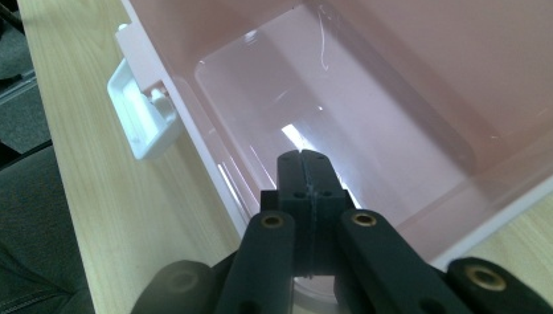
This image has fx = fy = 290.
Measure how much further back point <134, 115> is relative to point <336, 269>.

4.5 cm

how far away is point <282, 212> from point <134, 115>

8.4 cm

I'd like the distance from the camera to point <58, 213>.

30.5 cm

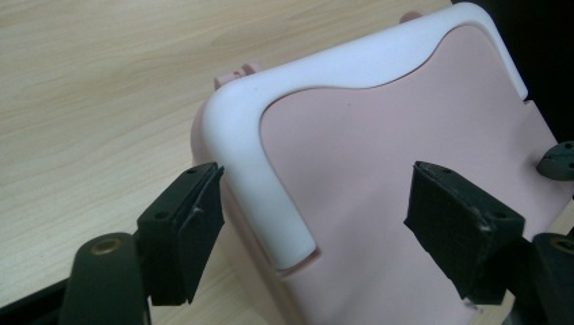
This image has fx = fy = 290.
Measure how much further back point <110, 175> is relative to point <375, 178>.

10.6 cm

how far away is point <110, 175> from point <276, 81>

17.8 cm

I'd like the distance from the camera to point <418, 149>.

15.2 cm

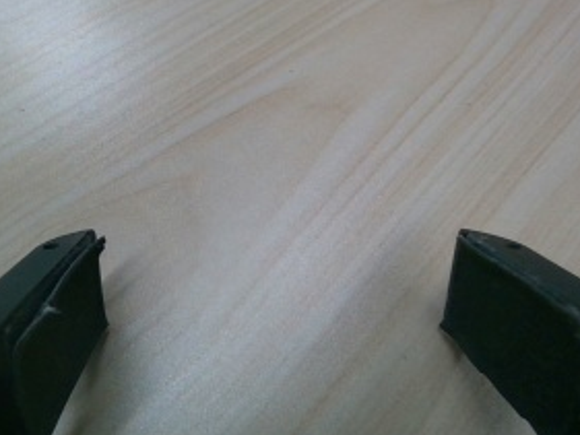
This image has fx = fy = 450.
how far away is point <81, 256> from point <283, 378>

5.1 cm

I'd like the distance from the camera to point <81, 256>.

7.7 cm

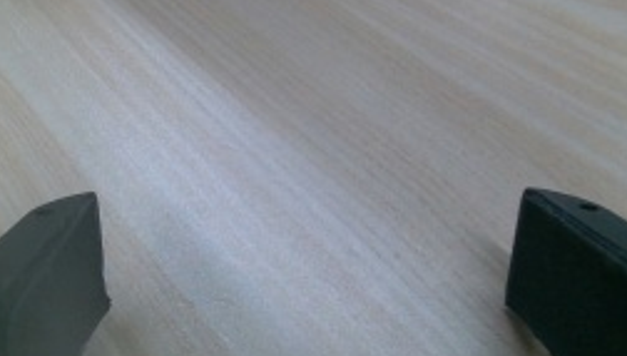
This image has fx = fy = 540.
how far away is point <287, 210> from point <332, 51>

4.8 cm

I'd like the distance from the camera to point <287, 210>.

11.7 cm

